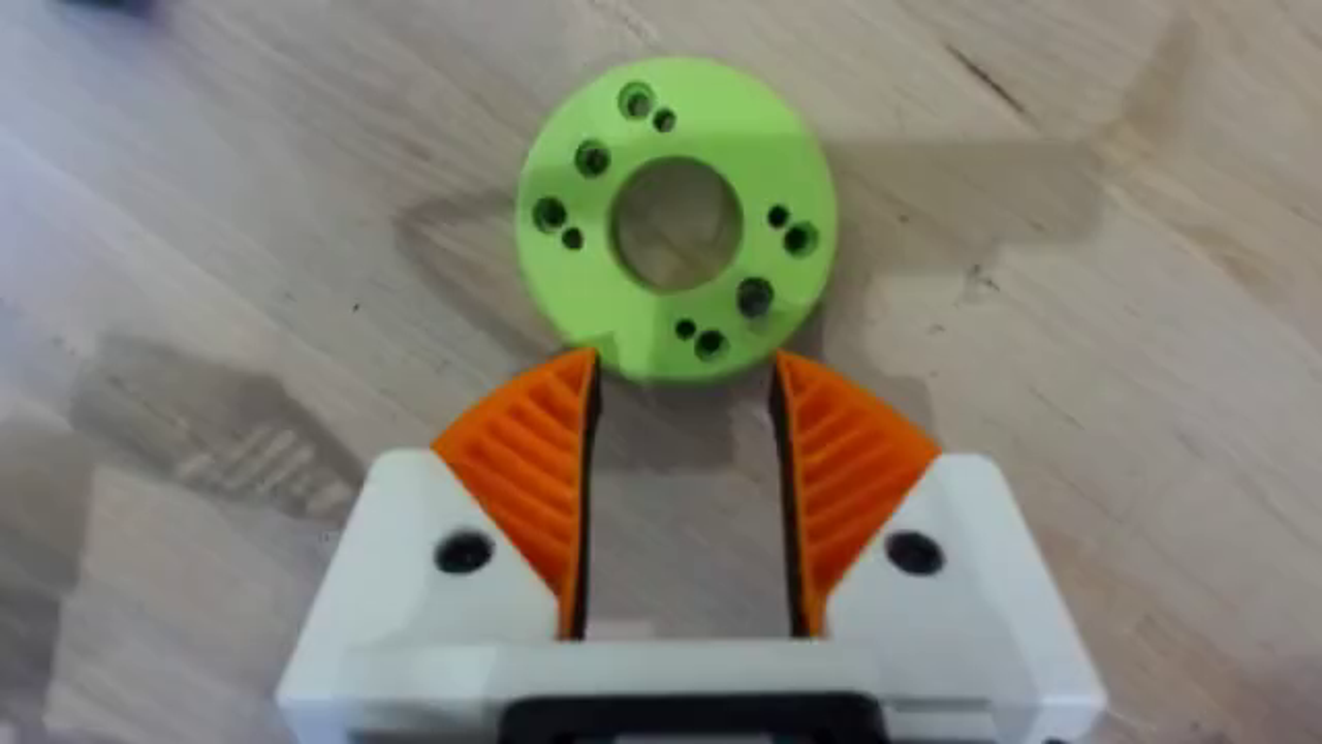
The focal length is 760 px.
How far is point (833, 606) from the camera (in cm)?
12.9
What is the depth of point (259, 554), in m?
0.247
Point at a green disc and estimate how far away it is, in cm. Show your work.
Location: (664, 110)
Edges: (676, 58), (676, 379)
Size in pixels = 379 − 58 = 321 px
Physical size ≈ 8.6 cm
Distance = focal length × physical size / size in pixels = 760 × 8.6 / 321 = 20.4 cm
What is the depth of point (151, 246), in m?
0.228
